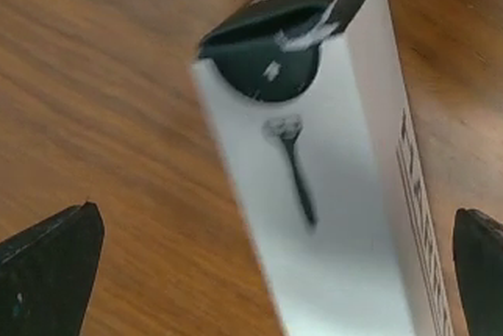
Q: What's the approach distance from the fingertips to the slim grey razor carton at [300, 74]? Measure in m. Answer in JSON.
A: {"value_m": 0.005}
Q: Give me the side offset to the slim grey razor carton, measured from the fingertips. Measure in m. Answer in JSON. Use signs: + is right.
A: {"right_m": 0.007}
